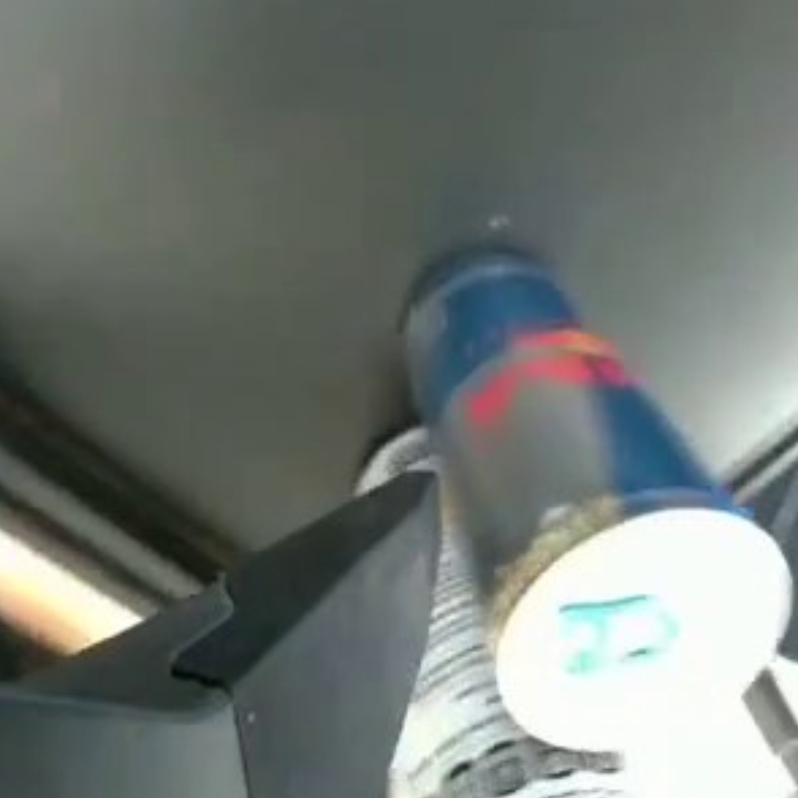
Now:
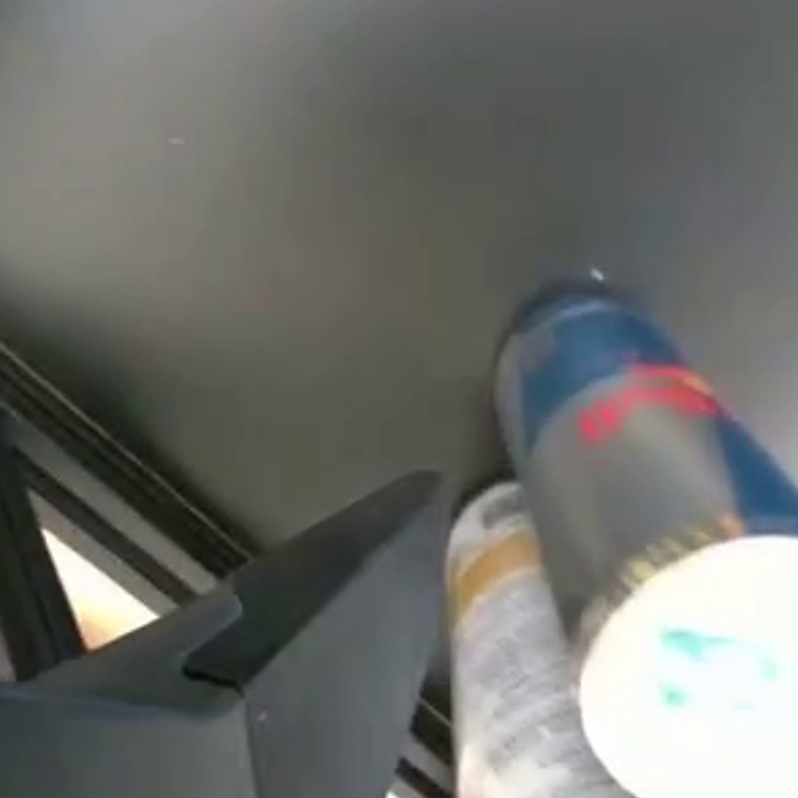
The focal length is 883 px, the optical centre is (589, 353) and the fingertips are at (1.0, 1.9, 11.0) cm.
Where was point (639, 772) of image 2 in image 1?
[551, 720]
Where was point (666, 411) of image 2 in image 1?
[571, 383]
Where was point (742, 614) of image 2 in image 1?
[648, 577]
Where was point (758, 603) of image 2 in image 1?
[663, 568]
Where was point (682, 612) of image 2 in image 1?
[592, 577]
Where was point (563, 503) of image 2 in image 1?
[474, 470]
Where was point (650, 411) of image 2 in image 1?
[555, 383]
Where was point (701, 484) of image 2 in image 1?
[606, 457]
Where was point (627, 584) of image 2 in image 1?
[540, 559]
